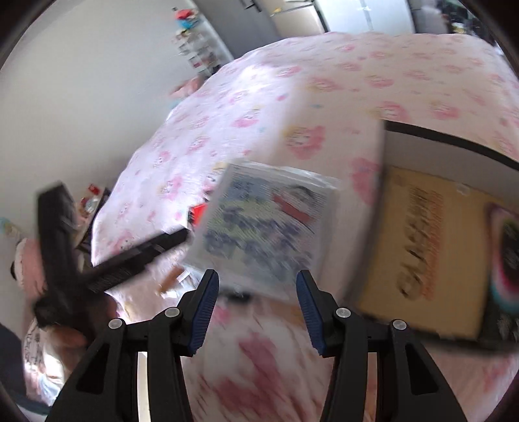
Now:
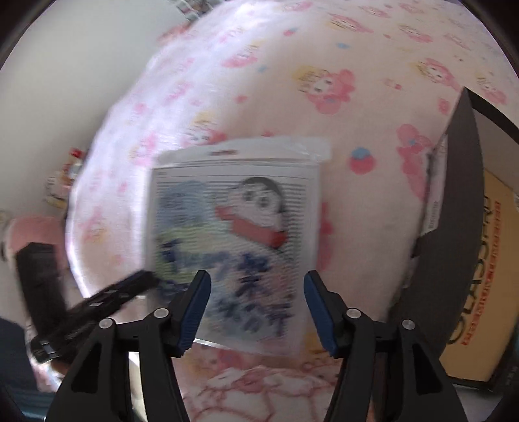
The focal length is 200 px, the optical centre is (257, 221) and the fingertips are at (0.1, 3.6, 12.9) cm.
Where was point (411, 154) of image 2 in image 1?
[362, 177]
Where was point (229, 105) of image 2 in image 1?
[239, 157]
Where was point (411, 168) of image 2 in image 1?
[362, 186]
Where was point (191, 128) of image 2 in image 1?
[211, 173]
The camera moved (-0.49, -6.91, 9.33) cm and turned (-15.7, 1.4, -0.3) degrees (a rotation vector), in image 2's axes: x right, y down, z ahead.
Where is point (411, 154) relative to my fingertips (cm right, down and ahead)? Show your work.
In image 1: (362, 177)
Lens distortion: too large to triangulate
Depth by eye ~ 15.2 cm
Right of the camera ~ 15.8 cm
Down from the camera ~ -6.9 cm
From the fingertips = (right, down, depth) - fingertips = (15.8, -6.9, 15.2) - (0.1, 3.6, 12.9) = (15.7, -10.5, 2.3) cm
If I closed now, would that point be between the fingertips? no
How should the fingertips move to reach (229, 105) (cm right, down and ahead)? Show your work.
In image 1: (239, 157)
Lens distortion: too large to triangulate
Depth by eye ~ 26.7 cm
Right of the camera ~ -4.3 cm
Down from the camera ~ -17.8 cm
From the fingertips = (right, down, depth) - fingertips = (-4.3, -17.8, 26.7) - (0.1, 3.6, 12.9) = (-4.4, -21.4, 13.8) cm
If I closed now, would that point be between the fingertips? no
